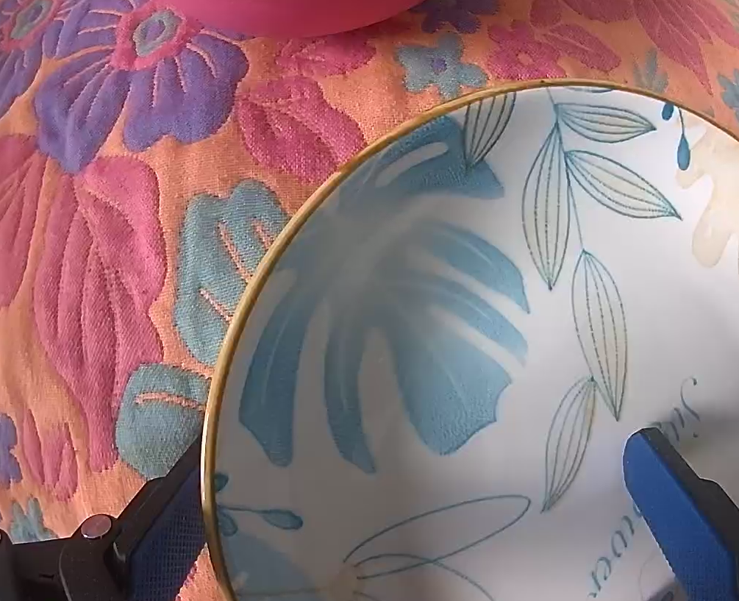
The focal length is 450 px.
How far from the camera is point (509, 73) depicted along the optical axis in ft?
0.427

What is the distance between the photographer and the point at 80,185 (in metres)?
0.120

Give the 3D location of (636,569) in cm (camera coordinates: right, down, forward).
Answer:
(7.9, 8.4, 10.4)

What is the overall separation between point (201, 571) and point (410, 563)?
0.060 metres

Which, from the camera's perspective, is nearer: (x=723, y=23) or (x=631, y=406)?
(x=631, y=406)

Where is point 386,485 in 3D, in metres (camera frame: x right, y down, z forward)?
(0.004, 0.049, 0.114)

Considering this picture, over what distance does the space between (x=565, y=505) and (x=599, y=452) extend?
0.019 meters

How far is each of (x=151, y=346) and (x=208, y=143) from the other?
0.060 m

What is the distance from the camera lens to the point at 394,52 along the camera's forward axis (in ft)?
0.428

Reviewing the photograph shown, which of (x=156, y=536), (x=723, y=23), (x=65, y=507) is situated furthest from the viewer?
(x=723, y=23)

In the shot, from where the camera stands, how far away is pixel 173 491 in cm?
8.3

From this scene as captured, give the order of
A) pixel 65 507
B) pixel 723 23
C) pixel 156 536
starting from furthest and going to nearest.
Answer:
1. pixel 723 23
2. pixel 65 507
3. pixel 156 536

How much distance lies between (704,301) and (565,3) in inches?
4.93

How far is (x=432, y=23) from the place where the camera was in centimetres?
13.4

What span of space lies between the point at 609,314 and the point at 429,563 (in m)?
0.090

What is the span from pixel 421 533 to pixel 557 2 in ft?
0.626

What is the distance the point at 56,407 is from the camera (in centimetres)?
11.1

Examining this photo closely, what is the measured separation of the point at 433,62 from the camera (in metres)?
0.130

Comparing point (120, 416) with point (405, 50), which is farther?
point (405, 50)

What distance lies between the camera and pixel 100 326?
114mm

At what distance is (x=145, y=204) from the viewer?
0.120m

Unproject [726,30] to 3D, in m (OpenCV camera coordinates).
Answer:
(0.172, -0.137, 0.141)

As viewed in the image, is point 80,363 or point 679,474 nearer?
point 679,474
